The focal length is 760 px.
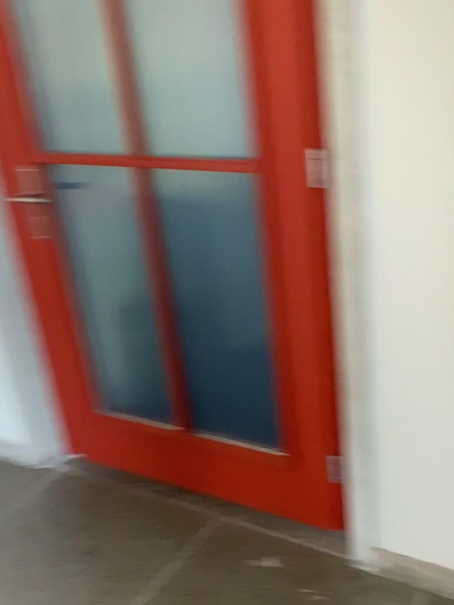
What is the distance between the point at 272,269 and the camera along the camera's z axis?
1.96 meters

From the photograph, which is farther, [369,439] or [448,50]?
[369,439]

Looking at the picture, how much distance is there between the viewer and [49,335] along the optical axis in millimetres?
2526

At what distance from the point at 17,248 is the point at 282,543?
1.22 metres

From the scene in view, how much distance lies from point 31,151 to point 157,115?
623 mm

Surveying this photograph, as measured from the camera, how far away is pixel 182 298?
7.28 ft

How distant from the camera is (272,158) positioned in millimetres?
1840

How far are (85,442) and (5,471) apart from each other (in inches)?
13.6

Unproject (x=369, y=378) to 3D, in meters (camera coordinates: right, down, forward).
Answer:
(0.35, 0.19, 1.85)

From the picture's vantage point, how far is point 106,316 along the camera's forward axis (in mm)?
2375

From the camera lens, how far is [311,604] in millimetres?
1979

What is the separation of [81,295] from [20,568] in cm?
86

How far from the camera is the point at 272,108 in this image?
1.79 metres

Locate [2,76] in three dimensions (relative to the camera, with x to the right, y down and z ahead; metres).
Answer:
(-0.65, -0.66, 2.31)

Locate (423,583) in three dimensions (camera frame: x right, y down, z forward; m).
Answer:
(0.52, 0.75, 1.97)

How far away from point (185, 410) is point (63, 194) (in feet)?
3.10

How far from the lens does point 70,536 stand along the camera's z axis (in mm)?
2374

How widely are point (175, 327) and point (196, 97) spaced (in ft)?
2.23

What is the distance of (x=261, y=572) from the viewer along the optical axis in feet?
6.94
